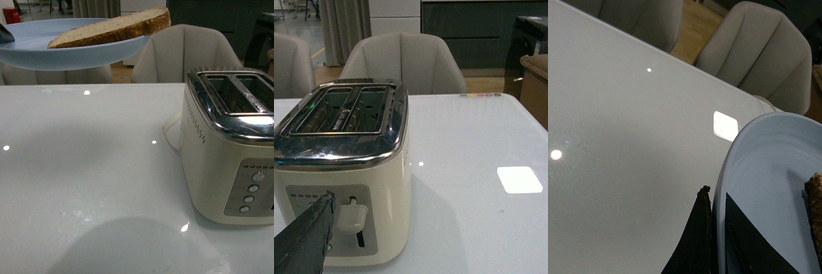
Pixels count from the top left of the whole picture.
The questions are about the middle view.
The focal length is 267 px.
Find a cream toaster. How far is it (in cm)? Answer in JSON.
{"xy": [339, 172], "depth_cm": 25.5}
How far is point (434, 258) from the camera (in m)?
0.37
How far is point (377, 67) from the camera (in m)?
1.03
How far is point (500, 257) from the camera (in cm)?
37.1
